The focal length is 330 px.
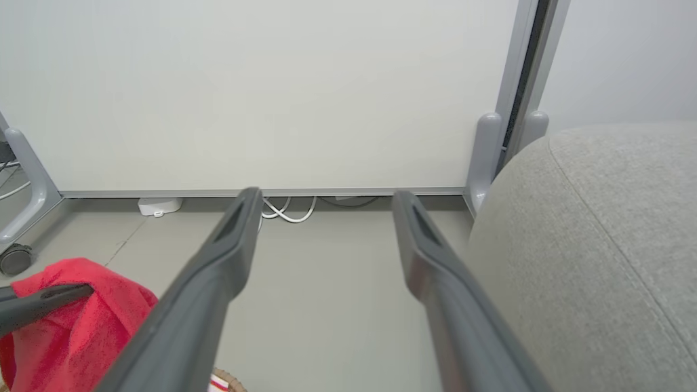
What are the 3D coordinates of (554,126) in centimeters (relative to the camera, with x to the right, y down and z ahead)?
(37.7, -12.7, 61.8)

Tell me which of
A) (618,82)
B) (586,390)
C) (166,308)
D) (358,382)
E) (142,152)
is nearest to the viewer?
(166,308)

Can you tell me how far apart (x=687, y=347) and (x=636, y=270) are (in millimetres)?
49

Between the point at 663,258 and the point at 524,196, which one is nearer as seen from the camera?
the point at 663,258

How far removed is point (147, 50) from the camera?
537mm

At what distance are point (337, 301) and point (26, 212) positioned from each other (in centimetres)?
70.6

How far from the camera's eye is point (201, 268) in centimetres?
7.5

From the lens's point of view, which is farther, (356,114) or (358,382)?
(356,114)

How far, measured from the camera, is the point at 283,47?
53.4cm

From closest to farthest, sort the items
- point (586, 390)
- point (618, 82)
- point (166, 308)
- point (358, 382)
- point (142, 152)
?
1. point (166, 308)
2. point (586, 390)
3. point (358, 382)
4. point (618, 82)
5. point (142, 152)

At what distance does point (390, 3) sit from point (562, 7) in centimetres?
26.0

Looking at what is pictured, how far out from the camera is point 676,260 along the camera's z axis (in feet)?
0.634

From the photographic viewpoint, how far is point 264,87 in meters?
0.577

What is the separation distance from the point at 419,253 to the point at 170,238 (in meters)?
0.765

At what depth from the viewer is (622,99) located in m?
0.581

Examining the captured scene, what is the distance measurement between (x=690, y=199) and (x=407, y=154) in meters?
0.459

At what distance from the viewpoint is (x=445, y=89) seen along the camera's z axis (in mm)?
576

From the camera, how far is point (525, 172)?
33.5cm

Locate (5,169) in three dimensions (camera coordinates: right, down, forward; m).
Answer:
(-1.095, -0.083, 0.960)

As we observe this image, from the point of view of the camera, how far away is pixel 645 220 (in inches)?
8.73

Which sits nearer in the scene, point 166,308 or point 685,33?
point 166,308

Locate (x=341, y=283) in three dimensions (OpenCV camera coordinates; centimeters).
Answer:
(-1.5, 16.1, 62.0)

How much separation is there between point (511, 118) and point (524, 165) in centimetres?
32.6
